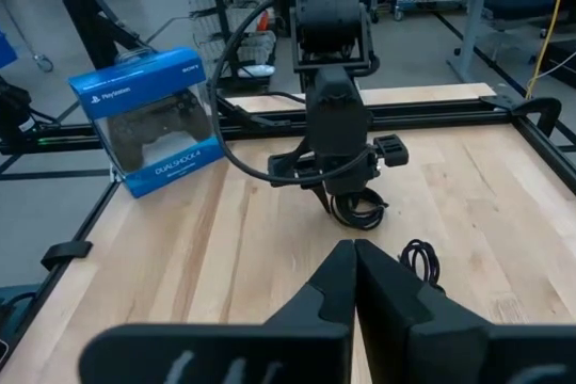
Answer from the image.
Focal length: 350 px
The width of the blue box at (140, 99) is 15 centimeters.
